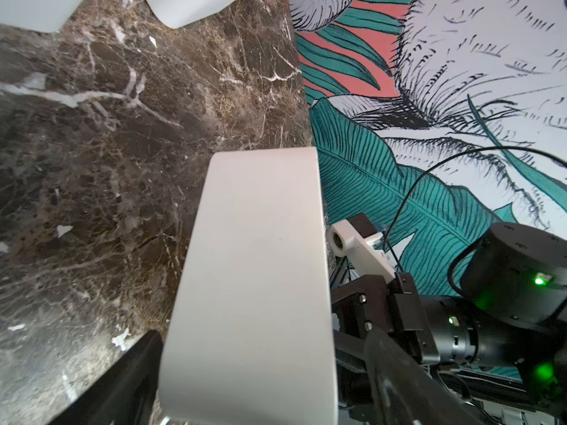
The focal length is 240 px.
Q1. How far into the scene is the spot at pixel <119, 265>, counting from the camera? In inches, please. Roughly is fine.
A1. Approx. 6 inches

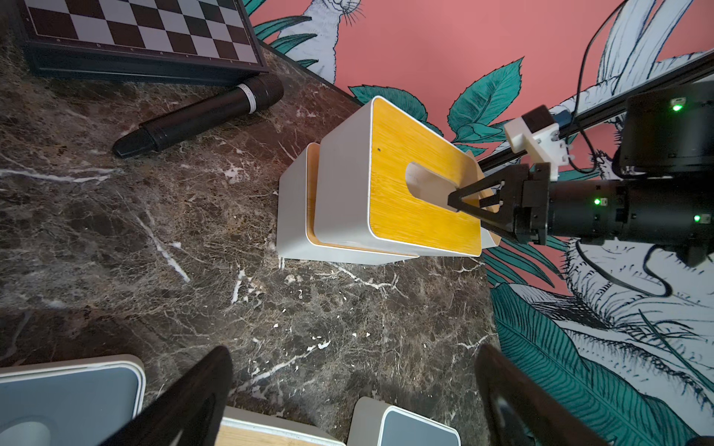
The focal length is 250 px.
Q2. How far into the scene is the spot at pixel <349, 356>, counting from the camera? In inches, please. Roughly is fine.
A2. Approx. 15 inches

